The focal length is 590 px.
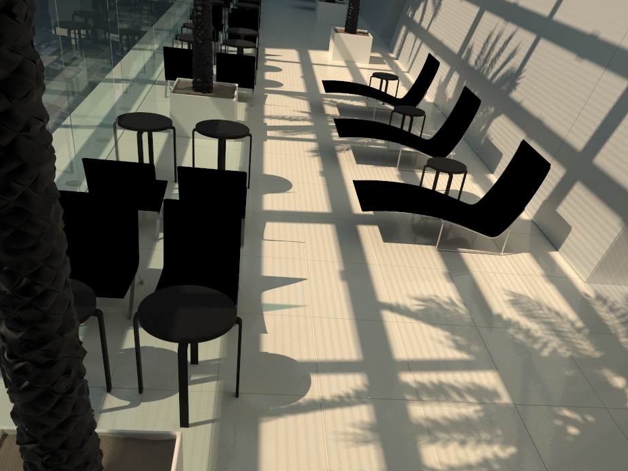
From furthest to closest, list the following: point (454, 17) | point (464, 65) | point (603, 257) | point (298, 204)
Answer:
point (454, 17) > point (464, 65) > point (298, 204) > point (603, 257)

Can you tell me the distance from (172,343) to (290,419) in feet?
4.36

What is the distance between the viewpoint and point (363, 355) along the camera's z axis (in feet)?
16.8

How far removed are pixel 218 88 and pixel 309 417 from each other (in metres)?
7.08

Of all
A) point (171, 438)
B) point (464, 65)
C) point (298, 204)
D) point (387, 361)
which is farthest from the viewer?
point (464, 65)

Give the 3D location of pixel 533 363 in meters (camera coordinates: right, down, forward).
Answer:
(2.02, 1.16, 5.31)

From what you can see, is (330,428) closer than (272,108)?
Yes

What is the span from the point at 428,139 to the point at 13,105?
9158 millimetres

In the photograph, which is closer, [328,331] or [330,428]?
[330,428]

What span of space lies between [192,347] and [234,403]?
1.99 ft

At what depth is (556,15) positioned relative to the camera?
960 cm

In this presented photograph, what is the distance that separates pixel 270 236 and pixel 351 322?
1.86 metres

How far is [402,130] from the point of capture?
10.2 m

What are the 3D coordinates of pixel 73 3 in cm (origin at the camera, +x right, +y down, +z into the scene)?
(-241, -228, 644)

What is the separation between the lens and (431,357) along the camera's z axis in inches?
205

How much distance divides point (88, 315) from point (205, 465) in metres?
1.28

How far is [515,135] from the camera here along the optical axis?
963 cm

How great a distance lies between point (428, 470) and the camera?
3.98 m

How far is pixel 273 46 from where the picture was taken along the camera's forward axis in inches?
681

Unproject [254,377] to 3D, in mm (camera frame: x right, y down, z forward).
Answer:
(-487, 1149, 4696)

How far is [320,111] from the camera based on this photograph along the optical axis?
12082 mm

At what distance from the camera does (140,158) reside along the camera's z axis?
7.59m

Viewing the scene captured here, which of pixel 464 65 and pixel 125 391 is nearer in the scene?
pixel 125 391
